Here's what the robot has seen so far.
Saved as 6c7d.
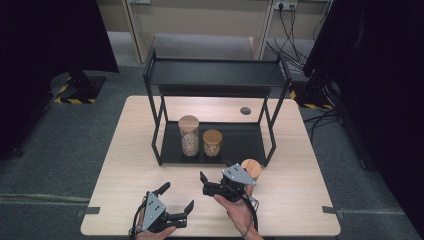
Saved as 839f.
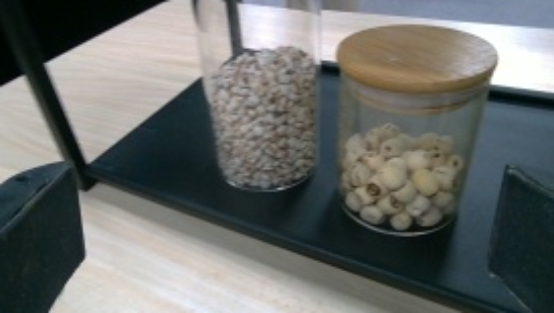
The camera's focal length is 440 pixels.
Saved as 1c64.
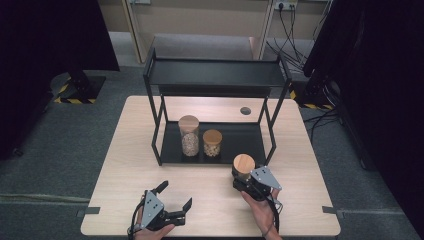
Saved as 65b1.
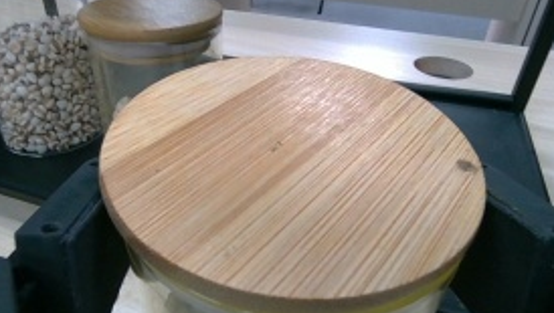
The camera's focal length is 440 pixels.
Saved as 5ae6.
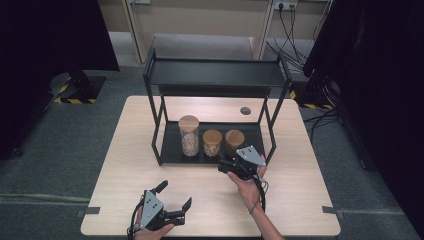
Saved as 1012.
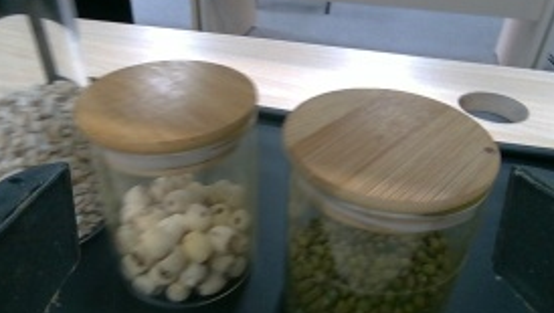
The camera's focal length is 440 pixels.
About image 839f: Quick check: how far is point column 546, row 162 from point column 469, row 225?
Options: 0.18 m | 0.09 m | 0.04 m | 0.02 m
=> 0.09 m
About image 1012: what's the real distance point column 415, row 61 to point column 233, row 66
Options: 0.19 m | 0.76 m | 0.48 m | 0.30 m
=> 0.19 m
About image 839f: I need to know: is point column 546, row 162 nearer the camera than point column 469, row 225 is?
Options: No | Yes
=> No
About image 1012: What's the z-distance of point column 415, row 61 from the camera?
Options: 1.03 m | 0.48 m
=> 0.48 m
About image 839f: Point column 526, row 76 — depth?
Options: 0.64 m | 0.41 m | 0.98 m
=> 0.41 m
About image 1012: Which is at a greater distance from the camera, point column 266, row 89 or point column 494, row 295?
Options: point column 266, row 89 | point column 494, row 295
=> point column 266, row 89
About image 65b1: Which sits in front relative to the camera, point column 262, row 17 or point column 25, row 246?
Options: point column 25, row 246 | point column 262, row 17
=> point column 25, row 246
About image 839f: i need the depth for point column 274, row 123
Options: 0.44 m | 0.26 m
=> 0.26 m
